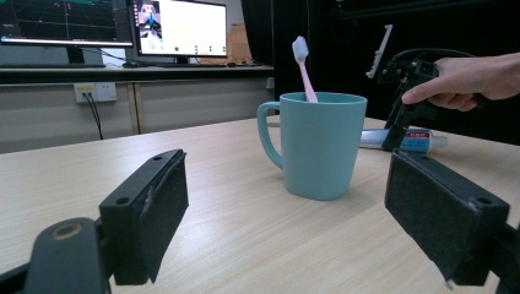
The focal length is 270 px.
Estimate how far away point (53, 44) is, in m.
1.382
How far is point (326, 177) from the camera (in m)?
0.260
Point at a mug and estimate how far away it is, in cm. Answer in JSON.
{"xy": [319, 143], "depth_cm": 24.9}
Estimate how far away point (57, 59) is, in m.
1.533
